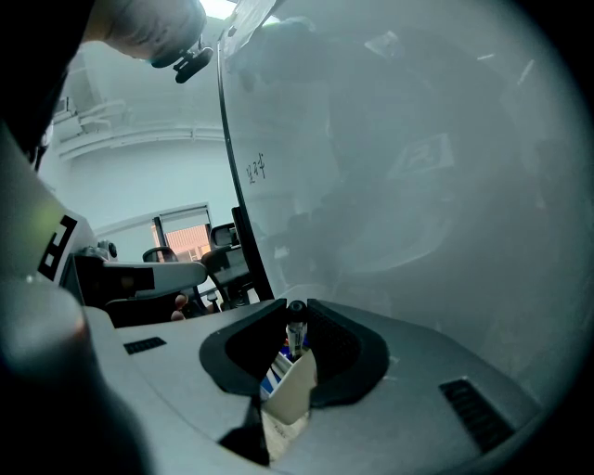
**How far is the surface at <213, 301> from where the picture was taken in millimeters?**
Approximately 1102mm

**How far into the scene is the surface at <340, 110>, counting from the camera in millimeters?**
Approximately 69mm

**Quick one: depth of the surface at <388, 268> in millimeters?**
Approximately 78mm

